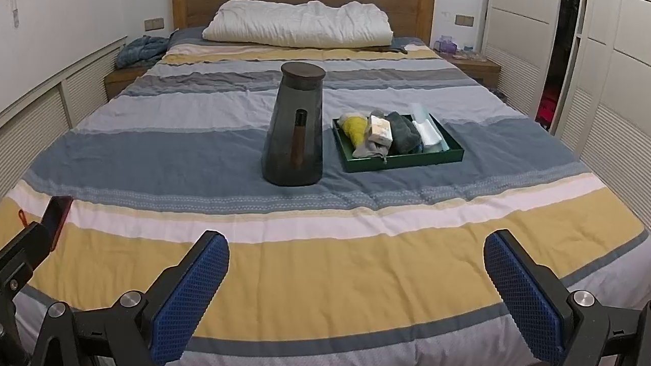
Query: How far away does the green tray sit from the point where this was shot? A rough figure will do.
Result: 76 cm
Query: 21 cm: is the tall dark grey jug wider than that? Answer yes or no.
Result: no
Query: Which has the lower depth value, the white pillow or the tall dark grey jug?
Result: the tall dark grey jug
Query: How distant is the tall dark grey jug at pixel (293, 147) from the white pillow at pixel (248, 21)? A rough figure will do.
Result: 134 cm
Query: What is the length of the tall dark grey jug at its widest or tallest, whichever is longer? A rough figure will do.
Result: 27 cm
